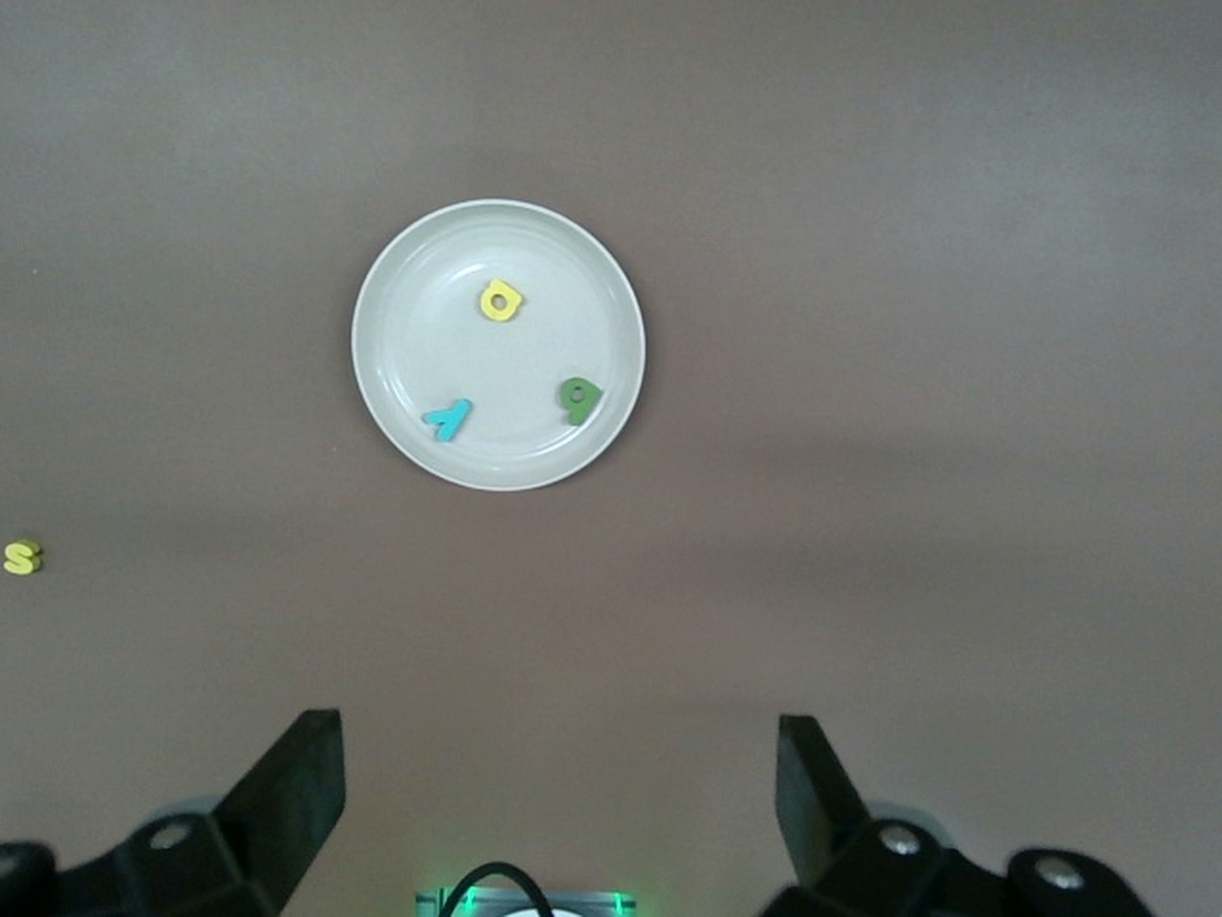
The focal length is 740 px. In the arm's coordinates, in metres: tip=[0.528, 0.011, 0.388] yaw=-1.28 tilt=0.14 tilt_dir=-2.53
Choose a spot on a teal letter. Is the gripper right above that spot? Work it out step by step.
Teal letter: pixel (449, 419)
Spot straight below the gripper: (571, 415)
Gap right in the image ≈ -0.087 m
Gap up in the image ≈ 0.000 m
Image right, in the arm's axes = (cos(yaw), sin(yaw)) = (cos(-1.28), sin(-1.28)) = (0.287, -0.958)
Image up, in the arm's axes = (-sin(yaw), cos(yaw)) = (0.958, 0.287)
Move = gap right × image right + gap up × image up = -0.087 × (0.287, -0.958) + 0.000 × (0.958, 0.287) = (-0.025, 0.083) m
Target = tip + move = (0.528, 0.011) + (-0.025, 0.083) = (0.503, 0.094) m
Distance to move = √((-0.025)² + 0.083²) = 0.087 m
Lined up (within 0.02 m)? 0.087 ≥ 0.02, so no
